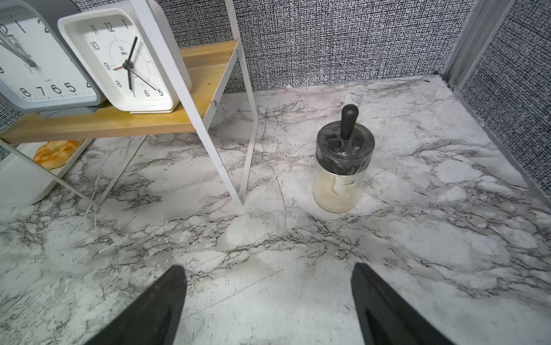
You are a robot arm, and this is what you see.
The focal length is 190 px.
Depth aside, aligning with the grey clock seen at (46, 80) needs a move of 0.267 meters left and 0.071 meters up.
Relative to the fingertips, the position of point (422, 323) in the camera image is lower.
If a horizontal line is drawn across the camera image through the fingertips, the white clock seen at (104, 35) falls above it.
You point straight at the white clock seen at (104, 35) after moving 0.156 meters left and 0.111 meters up.
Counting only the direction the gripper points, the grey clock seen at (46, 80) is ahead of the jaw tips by 0.183 meters.
